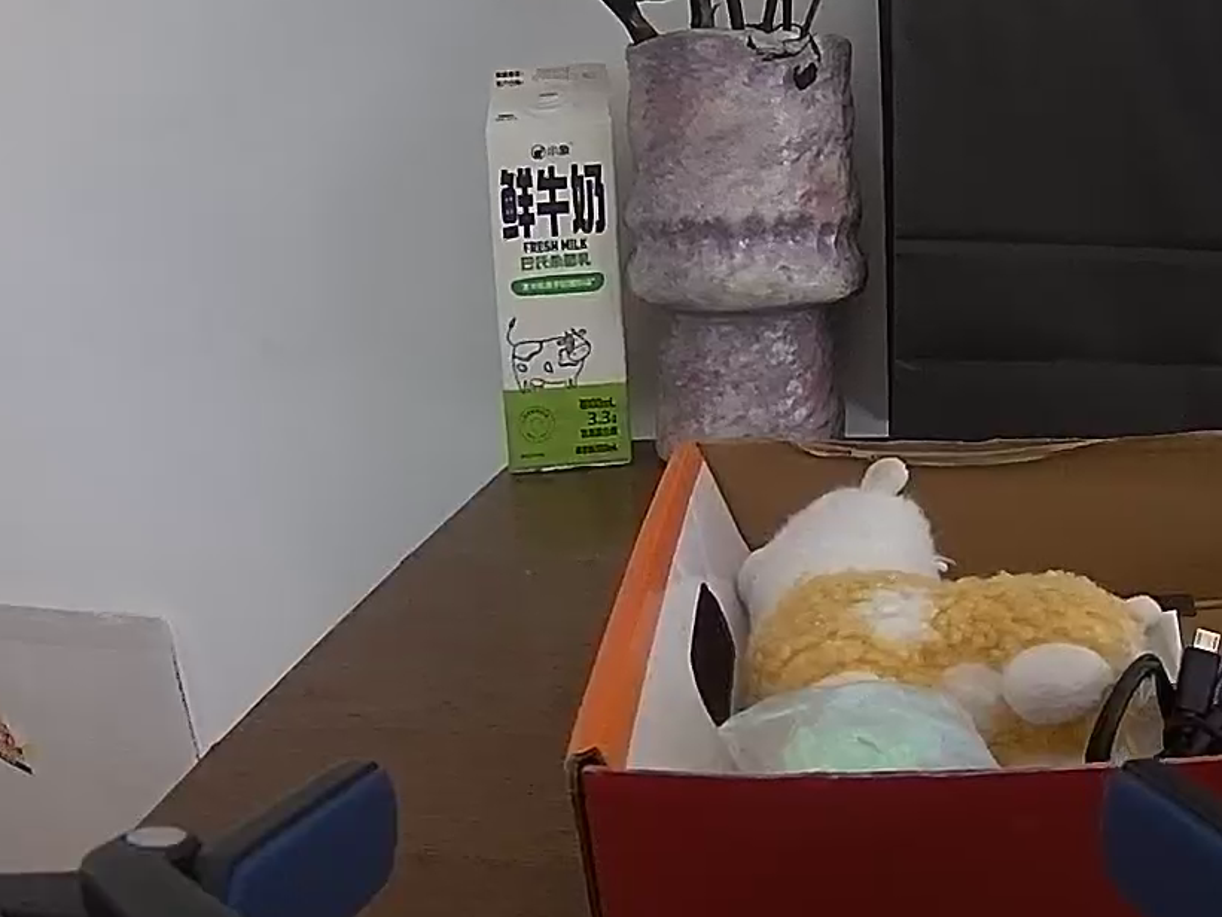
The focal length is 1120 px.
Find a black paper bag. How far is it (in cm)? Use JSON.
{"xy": [1112, 79], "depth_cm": 53.1}
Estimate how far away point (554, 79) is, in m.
0.60
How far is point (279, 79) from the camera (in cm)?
67.7
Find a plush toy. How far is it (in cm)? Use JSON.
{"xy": [847, 597], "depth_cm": 27.7}
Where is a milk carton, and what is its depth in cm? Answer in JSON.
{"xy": [549, 119], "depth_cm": 58.2}
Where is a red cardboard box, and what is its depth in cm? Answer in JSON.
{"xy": [764, 913], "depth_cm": 18.6}
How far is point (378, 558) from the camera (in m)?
0.77
